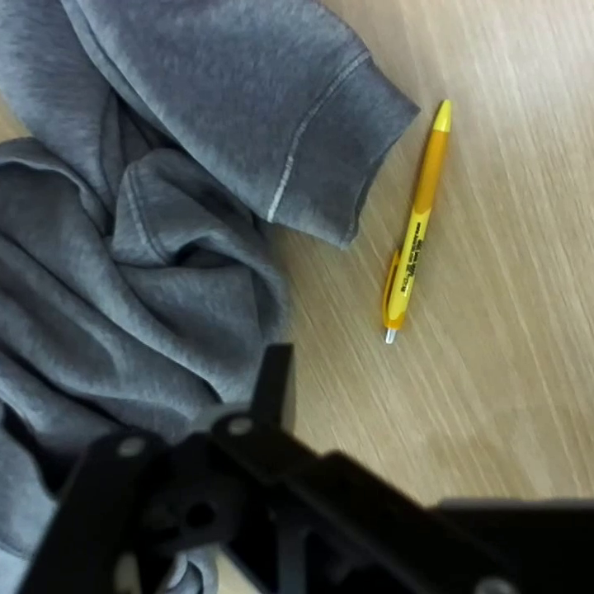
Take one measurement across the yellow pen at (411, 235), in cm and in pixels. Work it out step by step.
Real size ≈ 13.7 cm
Edge pixels: (385, 341), (445, 100)
Apparent size = sqrt((445 - 385)^2 + (341 - 100)^2) = 248 px
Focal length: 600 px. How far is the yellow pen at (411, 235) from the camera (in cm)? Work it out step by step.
Distance = focal length * real size / apparent size = 600 * 13.7 / 248 = 33.1 cm
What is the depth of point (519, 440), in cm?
37.5
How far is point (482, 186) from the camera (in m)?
0.334
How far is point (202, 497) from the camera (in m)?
0.113
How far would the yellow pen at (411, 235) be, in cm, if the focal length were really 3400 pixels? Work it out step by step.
Distance = focal length * real size / apparent size = 3400 * 13.7 / 248 = 187.8 cm
